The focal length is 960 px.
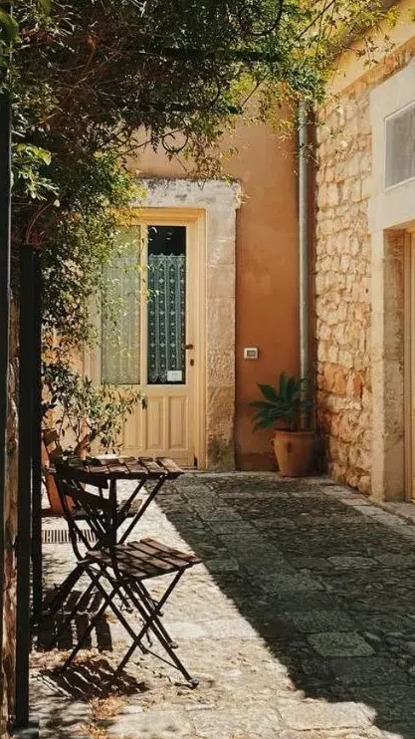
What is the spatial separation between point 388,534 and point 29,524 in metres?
3.52

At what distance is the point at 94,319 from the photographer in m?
8.84

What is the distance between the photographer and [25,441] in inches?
133

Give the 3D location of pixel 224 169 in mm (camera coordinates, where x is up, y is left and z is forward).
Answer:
(1839, -156, 8797)

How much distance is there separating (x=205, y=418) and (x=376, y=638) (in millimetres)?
4889

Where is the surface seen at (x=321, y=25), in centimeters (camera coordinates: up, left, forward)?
(128, -43, 355)

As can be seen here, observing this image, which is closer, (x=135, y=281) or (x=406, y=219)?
(x=406, y=219)

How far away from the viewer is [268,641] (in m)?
4.10

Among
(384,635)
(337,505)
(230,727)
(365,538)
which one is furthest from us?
(337,505)

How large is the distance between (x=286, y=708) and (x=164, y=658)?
0.67 metres

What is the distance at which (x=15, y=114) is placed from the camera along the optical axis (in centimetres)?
232

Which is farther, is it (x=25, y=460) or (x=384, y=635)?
(x=384, y=635)

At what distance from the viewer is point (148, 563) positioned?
12.5 ft

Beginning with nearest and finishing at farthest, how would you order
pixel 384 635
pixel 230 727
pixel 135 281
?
pixel 230 727 < pixel 384 635 < pixel 135 281

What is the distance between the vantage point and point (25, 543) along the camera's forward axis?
3188 millimetres

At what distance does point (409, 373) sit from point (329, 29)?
12.2ft

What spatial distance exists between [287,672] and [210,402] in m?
5.19

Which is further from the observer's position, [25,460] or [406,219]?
[406,219]

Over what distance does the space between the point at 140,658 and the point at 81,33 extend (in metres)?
2.50

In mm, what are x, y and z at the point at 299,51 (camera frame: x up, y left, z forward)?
(1258, -362, 3765)

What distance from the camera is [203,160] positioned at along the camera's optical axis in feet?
13.8

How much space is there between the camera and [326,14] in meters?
3.91

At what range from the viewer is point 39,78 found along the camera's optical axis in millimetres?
2346
